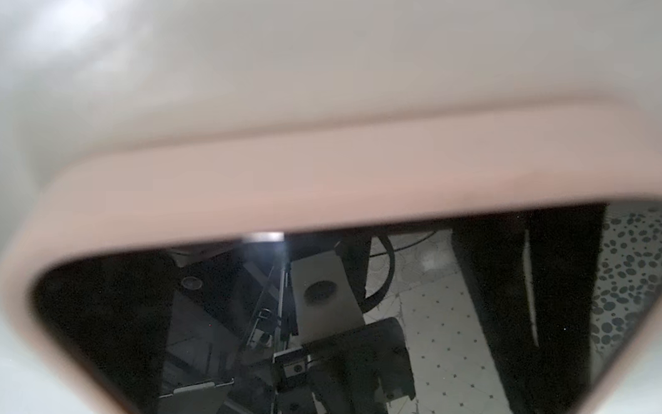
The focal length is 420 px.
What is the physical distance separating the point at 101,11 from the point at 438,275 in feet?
0.158

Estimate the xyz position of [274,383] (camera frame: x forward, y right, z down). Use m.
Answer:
(0.073, -0.010, 0.029)

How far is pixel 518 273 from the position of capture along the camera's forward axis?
0.059 metres

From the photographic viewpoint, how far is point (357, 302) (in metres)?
0.062

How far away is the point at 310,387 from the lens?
0.245 ft

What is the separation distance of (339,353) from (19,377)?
0.057m

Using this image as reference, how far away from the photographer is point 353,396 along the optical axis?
7.7 centimetres

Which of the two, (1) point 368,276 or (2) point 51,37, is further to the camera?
(1) point 368,276

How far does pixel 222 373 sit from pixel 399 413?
3.6 centimetres

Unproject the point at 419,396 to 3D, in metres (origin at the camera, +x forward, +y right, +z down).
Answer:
(0.078, 0.017, 0.034)

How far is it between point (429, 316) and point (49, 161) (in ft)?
0.175

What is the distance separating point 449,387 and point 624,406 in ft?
0.176

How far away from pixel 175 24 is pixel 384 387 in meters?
0.064

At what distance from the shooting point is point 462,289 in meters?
0.061

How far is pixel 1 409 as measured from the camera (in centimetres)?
8.2

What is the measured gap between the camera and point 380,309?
63 mm

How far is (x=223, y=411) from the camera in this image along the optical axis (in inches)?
3.02

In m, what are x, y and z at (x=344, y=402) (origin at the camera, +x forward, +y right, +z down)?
(0.078, 0.003, 0.034)

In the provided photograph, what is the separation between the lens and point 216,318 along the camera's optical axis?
0.062 meters
